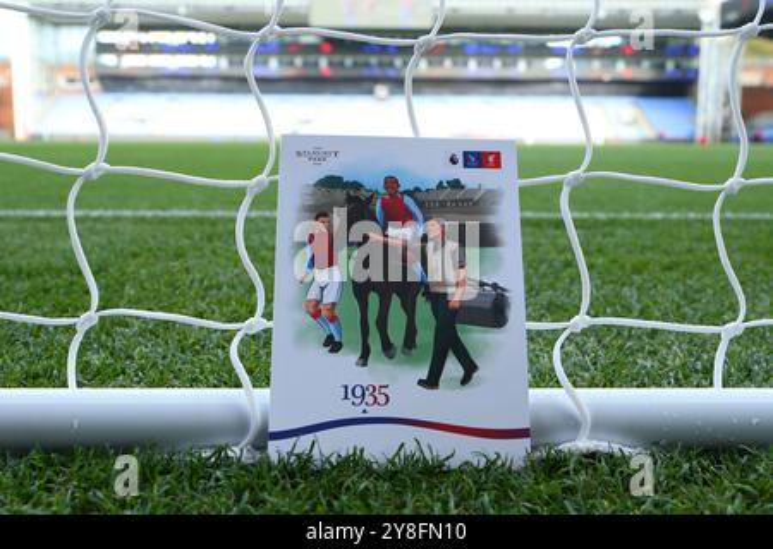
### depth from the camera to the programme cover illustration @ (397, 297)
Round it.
32 inches or so.

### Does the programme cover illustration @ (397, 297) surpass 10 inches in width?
no

